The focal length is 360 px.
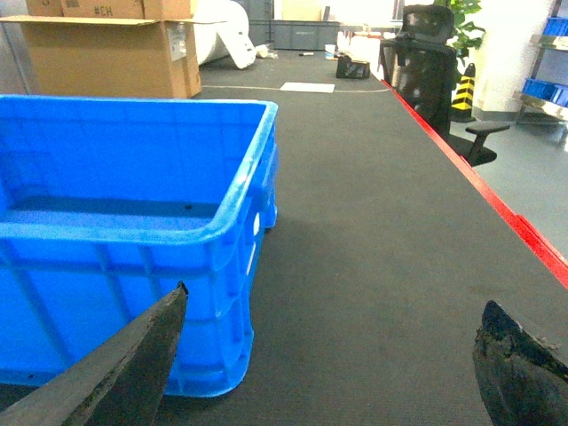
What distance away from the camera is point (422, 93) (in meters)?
1.59

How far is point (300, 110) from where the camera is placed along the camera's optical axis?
3.673 ft

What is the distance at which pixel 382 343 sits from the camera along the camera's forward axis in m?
0.35

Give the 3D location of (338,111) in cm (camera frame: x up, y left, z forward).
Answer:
(34.5, -15.2, 111.4)

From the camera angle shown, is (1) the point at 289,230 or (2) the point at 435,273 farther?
(1) the point at 289,230

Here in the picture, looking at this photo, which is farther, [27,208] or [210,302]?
[27,208]

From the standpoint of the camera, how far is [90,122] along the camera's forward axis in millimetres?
492

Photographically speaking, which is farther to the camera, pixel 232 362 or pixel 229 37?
pixel 229 37

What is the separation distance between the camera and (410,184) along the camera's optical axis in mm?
683

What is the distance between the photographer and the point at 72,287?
233 millimetres

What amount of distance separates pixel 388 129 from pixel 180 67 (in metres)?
0.69

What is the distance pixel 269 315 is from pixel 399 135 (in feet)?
2.34

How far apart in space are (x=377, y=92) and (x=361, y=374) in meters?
1.25

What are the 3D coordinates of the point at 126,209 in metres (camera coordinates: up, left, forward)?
(0.018, 0.248, 0.536)

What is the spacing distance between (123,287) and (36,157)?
427 mm

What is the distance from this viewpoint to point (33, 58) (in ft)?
3.58

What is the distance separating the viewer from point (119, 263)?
8.67 inches
